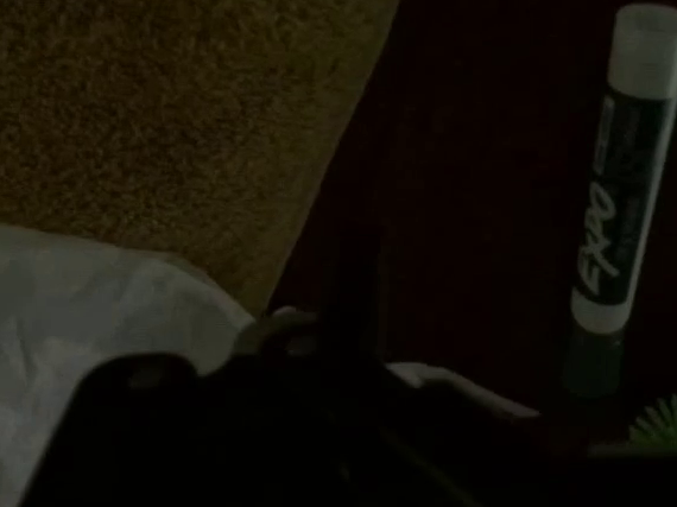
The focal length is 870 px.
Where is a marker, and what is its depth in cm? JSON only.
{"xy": [632, 191], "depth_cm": 21.5}
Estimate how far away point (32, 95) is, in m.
0.200
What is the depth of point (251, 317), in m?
0.237
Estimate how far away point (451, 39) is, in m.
0.208
